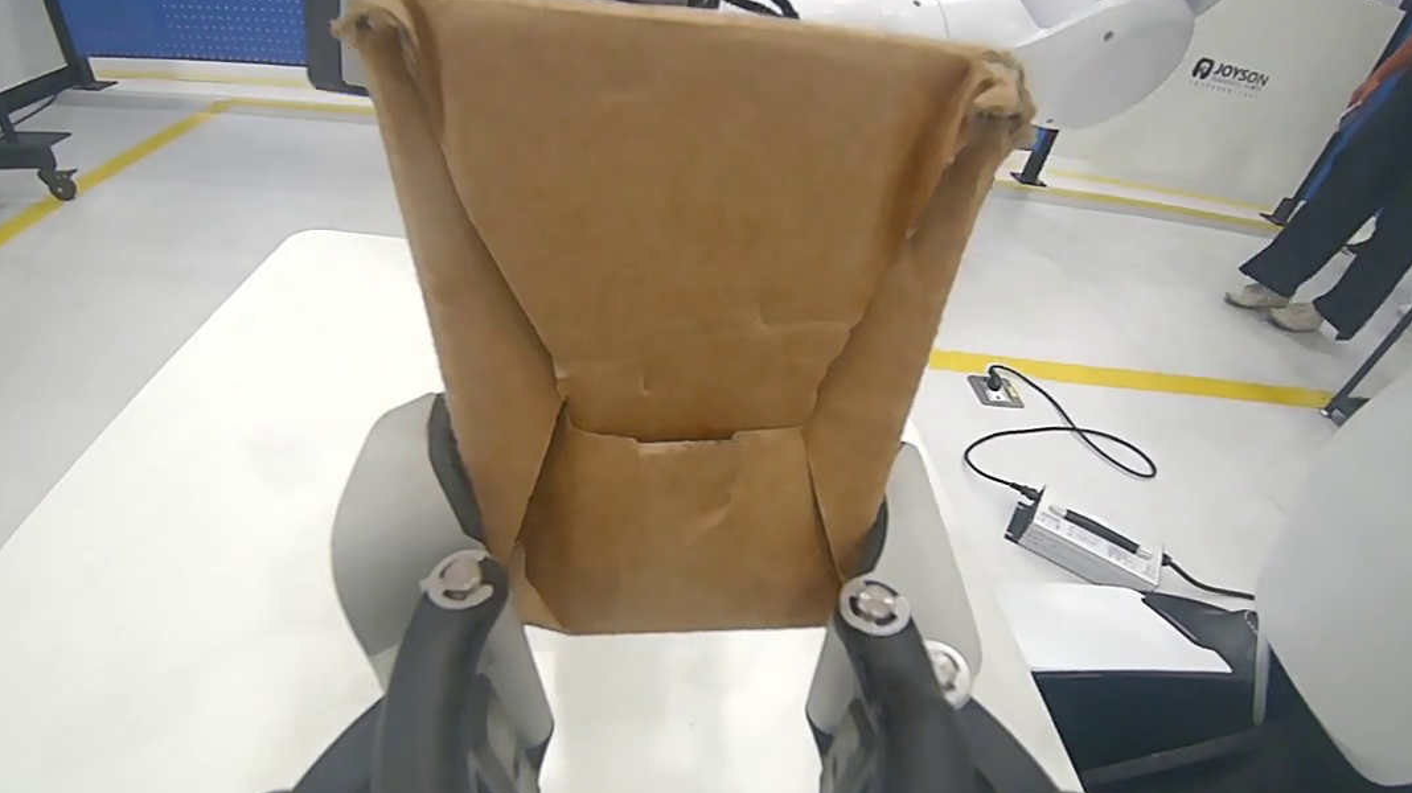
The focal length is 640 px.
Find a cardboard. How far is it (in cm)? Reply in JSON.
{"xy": [685, 238], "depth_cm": 8.1}
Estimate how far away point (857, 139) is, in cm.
7.5
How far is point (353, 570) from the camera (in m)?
0.090
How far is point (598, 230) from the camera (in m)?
0.080
